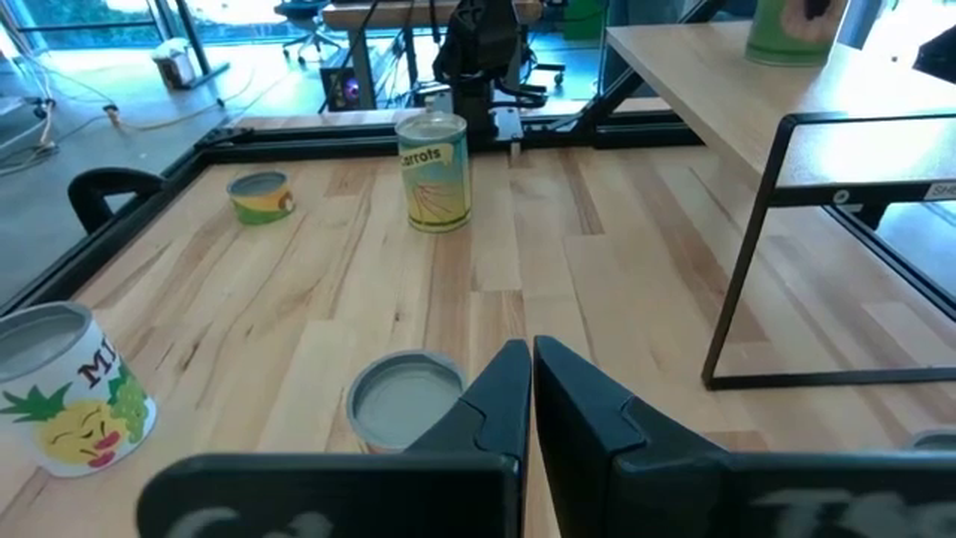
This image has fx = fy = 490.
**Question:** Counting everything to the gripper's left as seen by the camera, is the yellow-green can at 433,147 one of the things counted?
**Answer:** yes

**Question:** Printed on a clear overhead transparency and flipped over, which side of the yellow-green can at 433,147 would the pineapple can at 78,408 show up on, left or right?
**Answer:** right

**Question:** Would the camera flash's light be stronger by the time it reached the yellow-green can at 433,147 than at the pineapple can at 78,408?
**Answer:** no

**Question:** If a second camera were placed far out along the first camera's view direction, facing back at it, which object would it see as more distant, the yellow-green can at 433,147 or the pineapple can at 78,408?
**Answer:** the pineapple can

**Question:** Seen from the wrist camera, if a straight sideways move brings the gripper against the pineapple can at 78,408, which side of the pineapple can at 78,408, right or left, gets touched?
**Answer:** right

